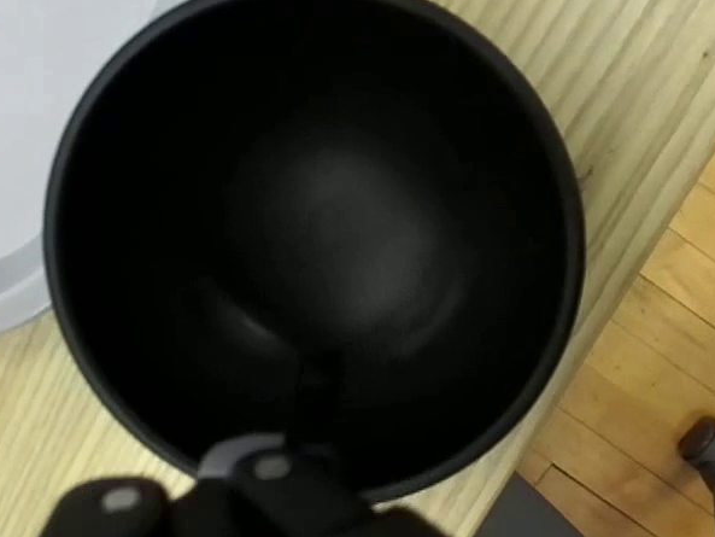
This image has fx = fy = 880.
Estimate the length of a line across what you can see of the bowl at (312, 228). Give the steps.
Real span ~ 11.9 cm
Edge pixels: (48, 192), (581, 270)
Apparent span = sqrt((581 - 48)**2 + (270 - 192)**2) = 539 px
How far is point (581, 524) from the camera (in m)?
1.05
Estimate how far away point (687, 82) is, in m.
0.24
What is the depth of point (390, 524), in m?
0.10
